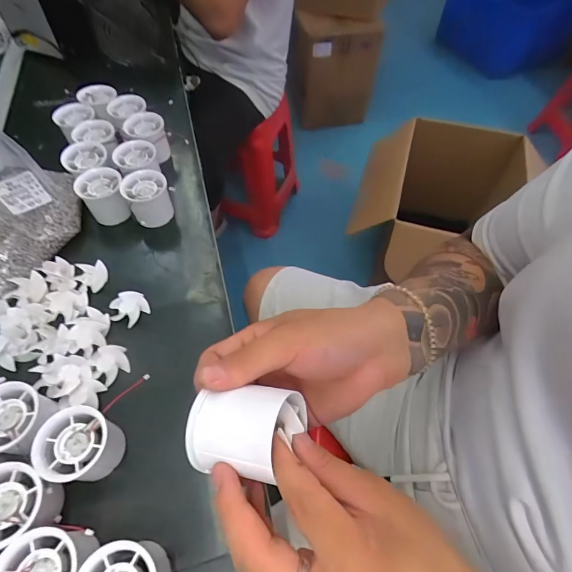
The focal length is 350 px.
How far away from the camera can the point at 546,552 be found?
0.811 ft

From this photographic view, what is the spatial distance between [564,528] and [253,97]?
110.6 cm

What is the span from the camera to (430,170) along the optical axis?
118.1 centimetres

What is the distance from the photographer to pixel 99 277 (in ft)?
1.378

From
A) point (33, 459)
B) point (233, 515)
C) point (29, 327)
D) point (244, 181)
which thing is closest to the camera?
point (233, 515)

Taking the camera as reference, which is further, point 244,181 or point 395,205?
point 395,205

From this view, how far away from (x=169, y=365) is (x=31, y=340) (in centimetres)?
14.2

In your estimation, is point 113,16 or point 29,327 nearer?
point 29,327

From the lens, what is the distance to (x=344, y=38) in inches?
67.18

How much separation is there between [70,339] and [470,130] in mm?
1268

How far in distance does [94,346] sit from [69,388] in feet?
0.153

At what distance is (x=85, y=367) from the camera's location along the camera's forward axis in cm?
35.5

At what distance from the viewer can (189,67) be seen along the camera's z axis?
1.009 meters

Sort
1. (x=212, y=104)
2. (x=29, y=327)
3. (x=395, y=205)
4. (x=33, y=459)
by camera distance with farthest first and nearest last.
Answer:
1. (x=395, y=205)
2. (x=212, y=104)
3. (x=29, y=327)
4. (x=33, y=459)

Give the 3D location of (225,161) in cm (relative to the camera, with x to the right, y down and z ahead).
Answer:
(-21.0, -43.4, 123.0)

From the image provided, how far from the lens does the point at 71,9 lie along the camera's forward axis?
23.88 inches

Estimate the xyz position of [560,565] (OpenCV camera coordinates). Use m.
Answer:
(0.185, 0.189, 0.238)

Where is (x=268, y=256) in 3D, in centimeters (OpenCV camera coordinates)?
(-8.1, -13.2, 158.5)

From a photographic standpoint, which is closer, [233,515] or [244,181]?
[233,515]

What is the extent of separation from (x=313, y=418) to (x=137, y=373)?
24.1 centimetres

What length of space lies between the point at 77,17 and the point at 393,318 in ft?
2.479

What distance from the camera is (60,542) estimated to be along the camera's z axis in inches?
10.17

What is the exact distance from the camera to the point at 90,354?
0.365 metres
